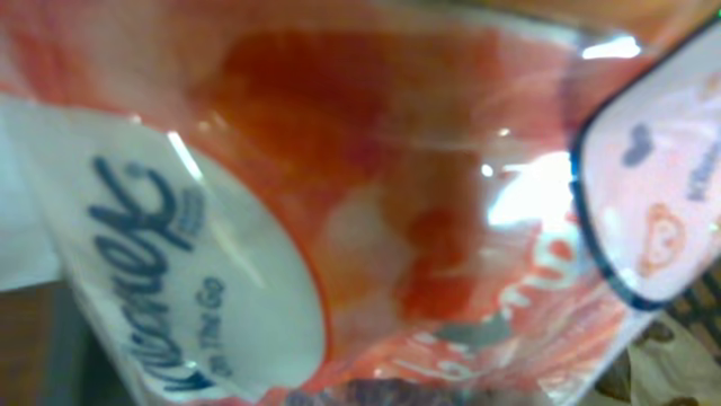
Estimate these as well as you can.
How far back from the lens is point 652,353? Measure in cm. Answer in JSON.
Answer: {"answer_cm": 29.4}
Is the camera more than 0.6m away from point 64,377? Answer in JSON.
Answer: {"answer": false}
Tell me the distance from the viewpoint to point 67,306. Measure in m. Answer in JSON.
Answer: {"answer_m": 0.434}
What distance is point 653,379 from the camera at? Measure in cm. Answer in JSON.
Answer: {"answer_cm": 27.9}
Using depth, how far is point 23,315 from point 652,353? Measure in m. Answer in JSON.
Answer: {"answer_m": 0.653}
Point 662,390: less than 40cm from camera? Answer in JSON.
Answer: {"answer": true}
